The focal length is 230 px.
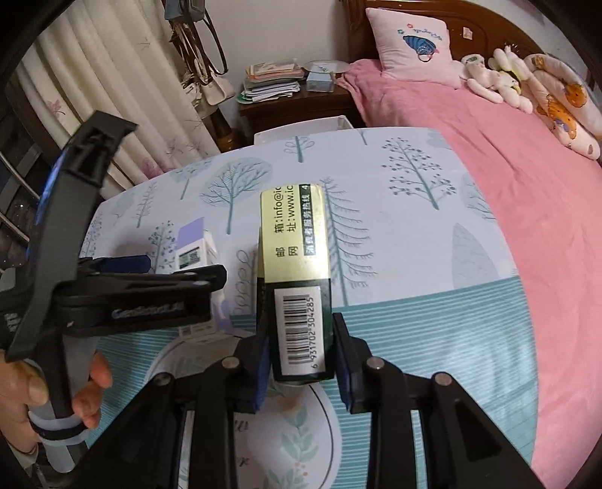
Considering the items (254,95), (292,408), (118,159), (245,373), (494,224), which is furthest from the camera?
(254,95)

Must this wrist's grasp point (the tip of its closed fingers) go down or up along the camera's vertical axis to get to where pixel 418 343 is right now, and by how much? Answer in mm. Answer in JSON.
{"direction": "down", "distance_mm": 32}

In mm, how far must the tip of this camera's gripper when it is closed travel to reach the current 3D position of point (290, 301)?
34

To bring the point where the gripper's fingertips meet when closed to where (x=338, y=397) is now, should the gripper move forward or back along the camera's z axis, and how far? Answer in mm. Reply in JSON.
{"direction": "forward", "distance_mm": 25}

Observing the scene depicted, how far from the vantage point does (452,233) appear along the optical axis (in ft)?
0.65

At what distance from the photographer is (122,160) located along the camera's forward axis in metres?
0.40

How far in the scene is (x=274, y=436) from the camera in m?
0.14

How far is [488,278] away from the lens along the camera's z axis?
6.70 inches

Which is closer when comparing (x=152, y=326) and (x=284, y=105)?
(x=152, y=326)

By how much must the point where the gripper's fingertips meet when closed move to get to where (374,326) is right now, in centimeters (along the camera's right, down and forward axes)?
(5.7, 1.8, 4.5)

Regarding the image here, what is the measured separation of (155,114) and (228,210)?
0.52 meters

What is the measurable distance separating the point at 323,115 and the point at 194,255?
81.6 centimetres

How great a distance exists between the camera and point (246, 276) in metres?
0.21

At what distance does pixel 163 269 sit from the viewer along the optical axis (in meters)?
0.23

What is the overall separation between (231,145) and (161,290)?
3.537ft

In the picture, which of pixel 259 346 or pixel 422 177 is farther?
pixel 422 177

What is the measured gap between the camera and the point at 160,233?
0.26 metres

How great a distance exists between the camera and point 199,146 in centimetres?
66.5

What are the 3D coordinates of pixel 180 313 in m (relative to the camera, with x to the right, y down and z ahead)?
(-0.072, 0.032, 0.119)

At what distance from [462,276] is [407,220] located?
78 millimetres

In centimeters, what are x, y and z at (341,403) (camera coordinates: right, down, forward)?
(3.0, 11.1, 15.1)

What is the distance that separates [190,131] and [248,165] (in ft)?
1.71

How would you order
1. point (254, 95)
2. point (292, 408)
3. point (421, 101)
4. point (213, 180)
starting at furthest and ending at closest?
point (254, 95), point (421, 101), point (213, 180), point (292, 408)

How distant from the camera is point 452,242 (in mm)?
194

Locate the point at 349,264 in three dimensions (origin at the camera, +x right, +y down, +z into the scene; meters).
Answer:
(0.042, 0.005, 0.202)

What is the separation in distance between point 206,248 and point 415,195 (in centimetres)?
22.0
